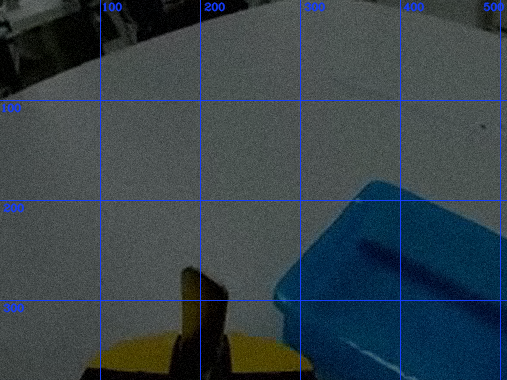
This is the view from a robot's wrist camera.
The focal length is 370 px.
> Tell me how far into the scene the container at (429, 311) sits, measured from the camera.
22.3cm
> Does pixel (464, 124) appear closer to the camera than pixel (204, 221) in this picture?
no
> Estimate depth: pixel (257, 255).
27.8cm
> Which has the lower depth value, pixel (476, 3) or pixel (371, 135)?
pixel (371, 135)
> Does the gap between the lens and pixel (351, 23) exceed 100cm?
no
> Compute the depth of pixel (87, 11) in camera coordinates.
154.9cm
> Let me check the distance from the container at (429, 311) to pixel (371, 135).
22.7cm
